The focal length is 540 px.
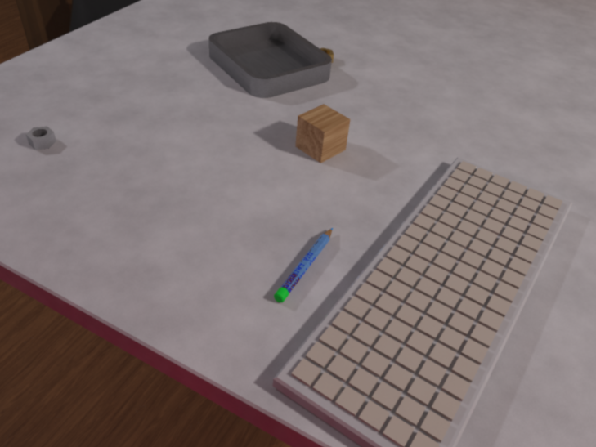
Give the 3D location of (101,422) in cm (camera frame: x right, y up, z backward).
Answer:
(-48.2, -49.0, -132.5)

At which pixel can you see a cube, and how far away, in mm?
[322,132], 595 mm

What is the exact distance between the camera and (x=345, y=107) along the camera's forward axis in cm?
71.5

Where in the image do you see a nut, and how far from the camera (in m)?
(41, 137), 0.598 m

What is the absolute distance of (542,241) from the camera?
20.63 inches

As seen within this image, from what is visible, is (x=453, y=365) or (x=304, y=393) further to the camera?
(x=453, y=365)

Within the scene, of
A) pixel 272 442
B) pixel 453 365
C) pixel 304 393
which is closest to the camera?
pixel 304 393

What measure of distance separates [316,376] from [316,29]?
654mm

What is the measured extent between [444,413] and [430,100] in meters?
0.474

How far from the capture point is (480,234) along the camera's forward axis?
0.525 meters

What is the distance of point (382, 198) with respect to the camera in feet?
1.910

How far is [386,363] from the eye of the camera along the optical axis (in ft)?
1.351

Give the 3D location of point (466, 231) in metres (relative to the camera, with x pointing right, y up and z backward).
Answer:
(0.163, -0.008, -0.527)

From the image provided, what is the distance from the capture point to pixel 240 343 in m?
0.435

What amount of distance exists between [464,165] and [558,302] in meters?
0.185

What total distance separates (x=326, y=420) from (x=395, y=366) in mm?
66

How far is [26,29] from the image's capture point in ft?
7.508

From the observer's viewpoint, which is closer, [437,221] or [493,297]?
[493,297]

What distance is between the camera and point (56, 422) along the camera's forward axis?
131.6cm

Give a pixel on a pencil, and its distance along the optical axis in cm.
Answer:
[302,267], 48.7 cm

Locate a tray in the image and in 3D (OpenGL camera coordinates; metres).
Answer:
[269, 58], at (-0.042, 0.245, -0.798)
